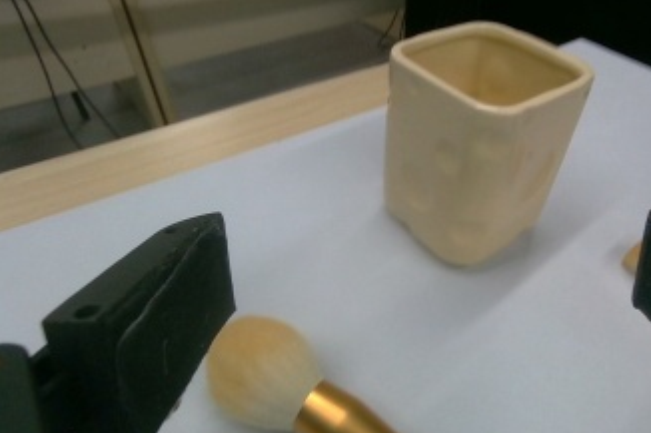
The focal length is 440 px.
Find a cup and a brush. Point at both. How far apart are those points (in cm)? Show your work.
Cup: at (480, 140), depth ≈ 19.0 cm
Brush: at (266, 380), depth ≈ 16.7 cm
Difference in the image plane ≈ 13.0 cm
Depth difference = 19.0 − 16.7 = 2.3 cm
Straight-line distance = √(difference in the image plane² + depth difference²) = √(13.0² + 2.3²) = 13.2 cm
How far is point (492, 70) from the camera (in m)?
0.258
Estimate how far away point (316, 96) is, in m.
0.431
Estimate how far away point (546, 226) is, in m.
0.284
